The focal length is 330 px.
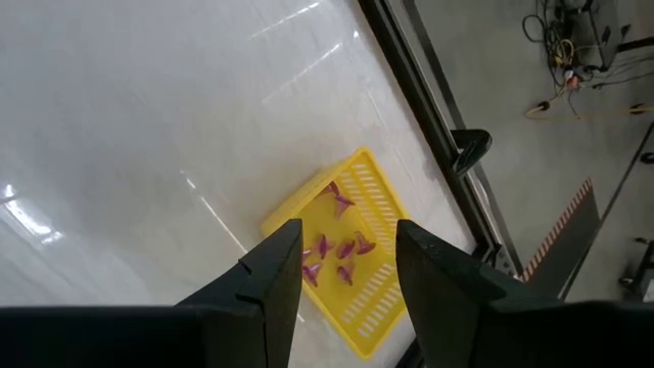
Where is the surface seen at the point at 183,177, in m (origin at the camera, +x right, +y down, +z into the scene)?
(-0.107, -0.004, 0.251)

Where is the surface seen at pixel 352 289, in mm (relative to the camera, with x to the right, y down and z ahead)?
(27, 109, 337)

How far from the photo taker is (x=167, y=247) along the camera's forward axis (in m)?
0.247

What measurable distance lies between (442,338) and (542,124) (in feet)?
8.688

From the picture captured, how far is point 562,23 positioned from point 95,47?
9.844 ft

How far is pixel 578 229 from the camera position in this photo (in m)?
2.631

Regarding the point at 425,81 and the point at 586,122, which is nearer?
the point at 425,81

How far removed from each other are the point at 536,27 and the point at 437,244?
105.85 inches

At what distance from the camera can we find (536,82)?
2.193 m

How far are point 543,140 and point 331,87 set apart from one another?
245.9 centimetres

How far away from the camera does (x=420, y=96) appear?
1.207 ft

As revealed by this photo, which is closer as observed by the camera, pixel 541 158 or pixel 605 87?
pixel 541 158

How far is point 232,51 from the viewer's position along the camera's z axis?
0.267 meters

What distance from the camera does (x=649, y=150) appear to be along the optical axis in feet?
11.363

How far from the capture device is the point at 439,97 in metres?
1.671

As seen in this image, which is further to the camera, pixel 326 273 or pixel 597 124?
pixel 597 124

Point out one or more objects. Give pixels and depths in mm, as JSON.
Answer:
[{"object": "yellow tray", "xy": [353, 250], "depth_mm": 336}]

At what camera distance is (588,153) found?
267.5 centimetres
